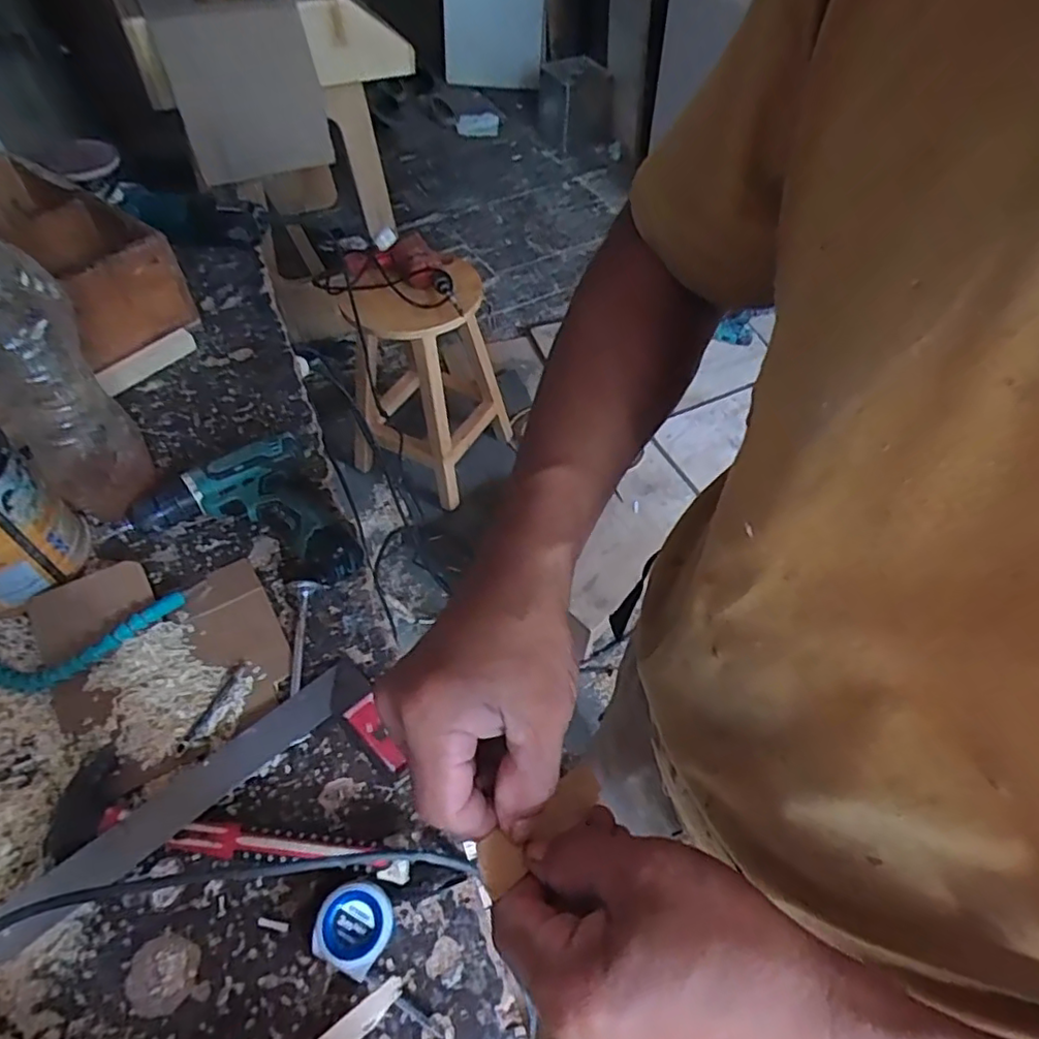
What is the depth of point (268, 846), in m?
0.48
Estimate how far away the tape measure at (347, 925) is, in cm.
46.0
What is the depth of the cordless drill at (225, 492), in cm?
64.5
